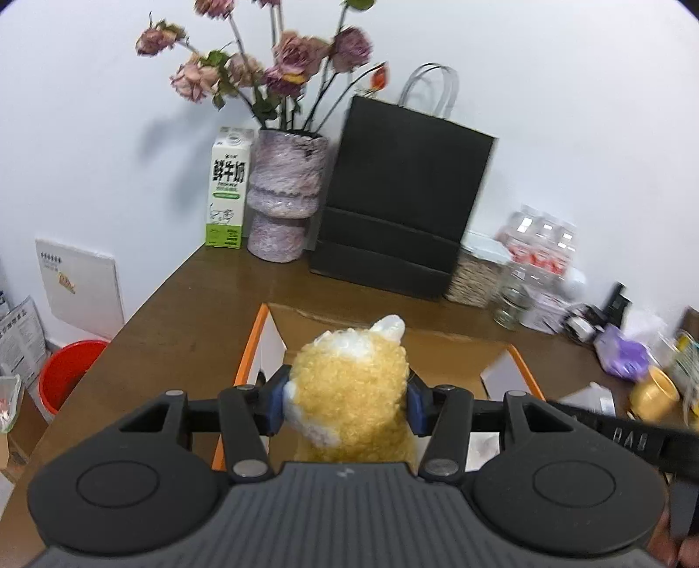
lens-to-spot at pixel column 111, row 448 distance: 2 inches
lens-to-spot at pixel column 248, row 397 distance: 4 inches
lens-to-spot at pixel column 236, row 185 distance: 22 inches
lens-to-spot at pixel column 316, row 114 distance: 22 inches
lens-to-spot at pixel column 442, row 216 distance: 21 inches
